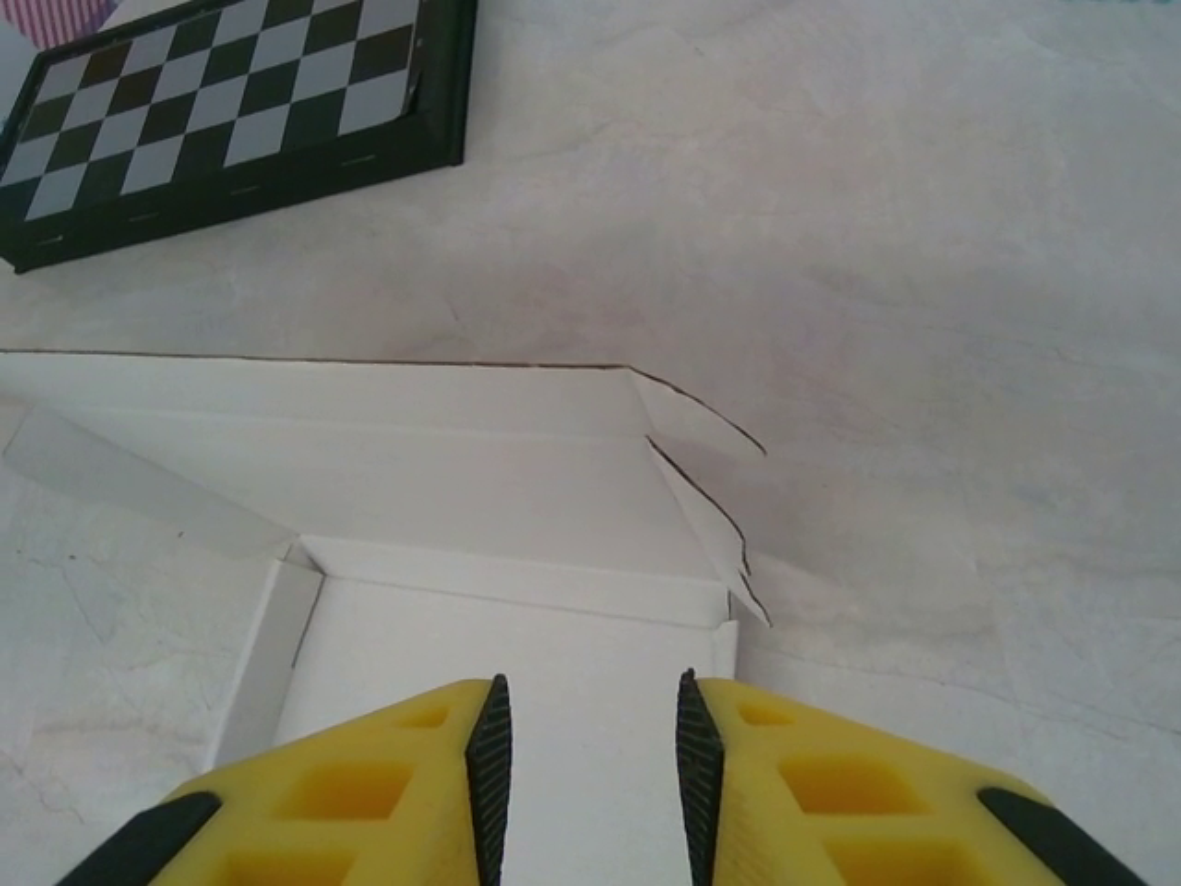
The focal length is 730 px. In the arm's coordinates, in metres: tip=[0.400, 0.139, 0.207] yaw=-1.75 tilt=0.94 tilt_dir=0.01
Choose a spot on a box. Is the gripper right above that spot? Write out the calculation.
Box: at (604, 567)
Spot straight below the gripper: (727, 770)
Gap right in the picture ≈ -0.041 m
Gap up in the picture ≈ 0.076 m
Picture right, in the arm's axes = (cos(yaw), sin(yaw)) = (cos(-1.75), sin(-1.75)) = (-0.178, -0.984)
Picture up, in the arm's axes = (-sin(yaw), cos(yaw)) = (0.984, -0.178)
Move = gap right × picture right + gap up × picture up = -0.041 × (-0.178, -0.984) + 0.076 × (0.984, -0.178) = (0.082, 0.027) m
Goal = tip + move = (0.400, 0.139) + (0.082, 0.027) = (0.482, 0.166) m
Length of the move = √(0.082² + 0.027²) = 0.086 m
Lined up (within 0.02 m)? 0.086 ≥ 0.02, so no
